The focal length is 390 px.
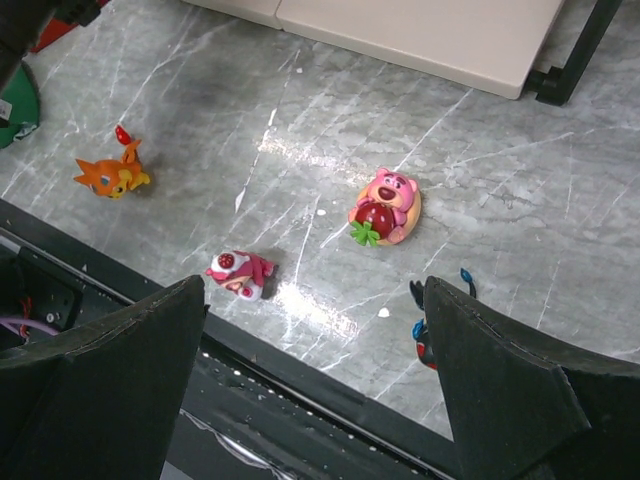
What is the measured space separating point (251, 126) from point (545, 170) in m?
0.270

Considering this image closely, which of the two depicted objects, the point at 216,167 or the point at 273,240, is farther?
the point at 216,167

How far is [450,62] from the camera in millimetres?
314

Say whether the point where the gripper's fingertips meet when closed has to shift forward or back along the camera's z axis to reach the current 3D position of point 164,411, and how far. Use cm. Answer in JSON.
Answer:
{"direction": "back", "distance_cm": 3.5}

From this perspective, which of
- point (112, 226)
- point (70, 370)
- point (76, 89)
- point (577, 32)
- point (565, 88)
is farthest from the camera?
point (76, 89)

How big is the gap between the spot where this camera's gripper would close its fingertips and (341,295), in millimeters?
208

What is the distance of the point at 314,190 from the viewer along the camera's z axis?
36.8 centimetres

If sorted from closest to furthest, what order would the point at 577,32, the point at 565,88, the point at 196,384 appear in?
the point at 565,88
the point at 577,32
the point at 196,384

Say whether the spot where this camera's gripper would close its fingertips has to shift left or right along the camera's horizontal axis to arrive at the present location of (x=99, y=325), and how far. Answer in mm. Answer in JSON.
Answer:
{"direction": "left", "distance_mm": 50}

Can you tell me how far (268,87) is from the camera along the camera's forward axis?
1.285ft

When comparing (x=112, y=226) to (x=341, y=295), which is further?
(x=112, y=226)

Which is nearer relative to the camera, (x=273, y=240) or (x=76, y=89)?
(x=273, y=240)

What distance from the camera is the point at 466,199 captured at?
1.073 ft

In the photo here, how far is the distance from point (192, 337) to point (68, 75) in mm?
495

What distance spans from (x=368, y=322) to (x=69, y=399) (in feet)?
0.943

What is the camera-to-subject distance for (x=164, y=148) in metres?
0.426

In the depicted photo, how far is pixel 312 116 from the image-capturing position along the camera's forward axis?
37.5cm

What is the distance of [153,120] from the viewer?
43.3cm

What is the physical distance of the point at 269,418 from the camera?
364mm

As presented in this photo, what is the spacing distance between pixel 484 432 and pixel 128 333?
0.088 metres

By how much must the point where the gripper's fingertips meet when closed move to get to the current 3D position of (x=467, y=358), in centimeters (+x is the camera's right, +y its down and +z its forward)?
(4.2, 1.3, -4.6)

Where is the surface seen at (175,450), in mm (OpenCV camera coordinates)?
(-151, 211, 388)

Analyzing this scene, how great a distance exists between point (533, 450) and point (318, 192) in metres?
0.311

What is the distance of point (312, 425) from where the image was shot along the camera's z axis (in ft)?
1.155

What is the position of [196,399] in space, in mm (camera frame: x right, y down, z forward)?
(-130, 160, 387)

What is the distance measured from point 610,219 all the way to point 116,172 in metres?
0.433

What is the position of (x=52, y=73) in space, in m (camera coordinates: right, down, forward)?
(-0.344, -0.206, 0.487)
